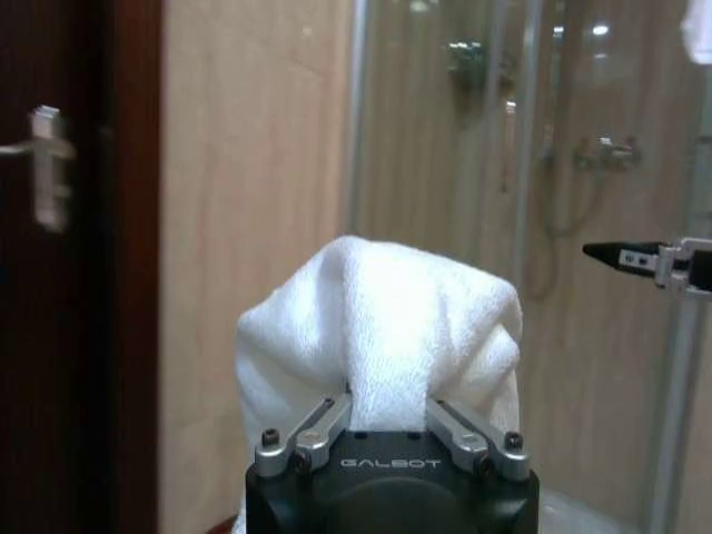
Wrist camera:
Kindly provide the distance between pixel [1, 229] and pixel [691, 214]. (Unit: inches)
55.9
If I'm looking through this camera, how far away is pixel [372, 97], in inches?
37.9
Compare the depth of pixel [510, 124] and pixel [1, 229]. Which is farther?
pixel [510, 124]
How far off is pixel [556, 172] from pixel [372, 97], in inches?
20.5
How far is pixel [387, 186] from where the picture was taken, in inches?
37.3
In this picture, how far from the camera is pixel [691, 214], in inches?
35.9
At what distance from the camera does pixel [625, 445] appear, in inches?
40.3
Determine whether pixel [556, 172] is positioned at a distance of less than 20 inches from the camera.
No
